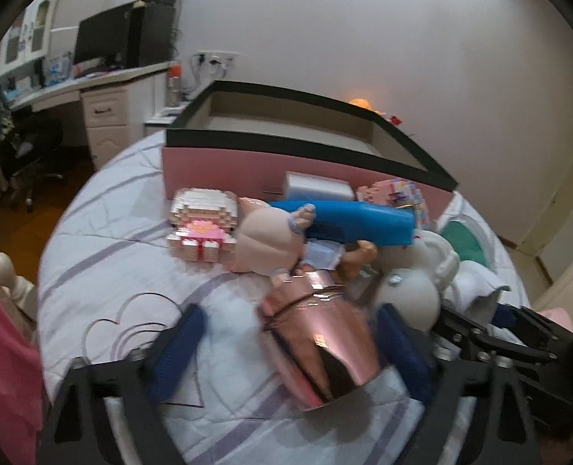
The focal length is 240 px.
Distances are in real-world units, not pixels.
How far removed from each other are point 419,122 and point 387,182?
150.8cm

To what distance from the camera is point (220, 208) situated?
141mm

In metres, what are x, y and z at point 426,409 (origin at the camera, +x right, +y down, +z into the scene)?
(0.040, 0.050, 0.044)

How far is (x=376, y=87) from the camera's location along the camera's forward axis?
3.737 ft

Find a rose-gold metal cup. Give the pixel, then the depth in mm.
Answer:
(320, 341), 82 mm

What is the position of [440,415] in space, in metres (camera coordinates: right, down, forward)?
(0.042, 0.050, 0.039)

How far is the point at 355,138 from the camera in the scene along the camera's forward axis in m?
0.373

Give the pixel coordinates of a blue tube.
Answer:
(355,223)

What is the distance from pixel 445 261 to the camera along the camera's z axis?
120 mm

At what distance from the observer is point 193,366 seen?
0.089 metres

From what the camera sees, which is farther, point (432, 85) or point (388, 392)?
point (432, 85)

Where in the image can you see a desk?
(103,93)

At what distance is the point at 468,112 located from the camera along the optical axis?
111.4 cm

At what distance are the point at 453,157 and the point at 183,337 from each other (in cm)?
191.8

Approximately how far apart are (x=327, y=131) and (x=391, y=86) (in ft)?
3.907

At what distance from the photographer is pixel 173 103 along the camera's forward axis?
1112 millimetres

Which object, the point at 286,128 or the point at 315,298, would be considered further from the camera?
the point at 286,128

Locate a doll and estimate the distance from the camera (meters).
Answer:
(271, 238), 0.122 meters

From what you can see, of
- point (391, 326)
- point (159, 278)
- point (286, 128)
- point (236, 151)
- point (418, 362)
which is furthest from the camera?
point (286, 128)

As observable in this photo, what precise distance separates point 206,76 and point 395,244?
57.30 inches

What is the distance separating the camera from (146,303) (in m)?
0.104
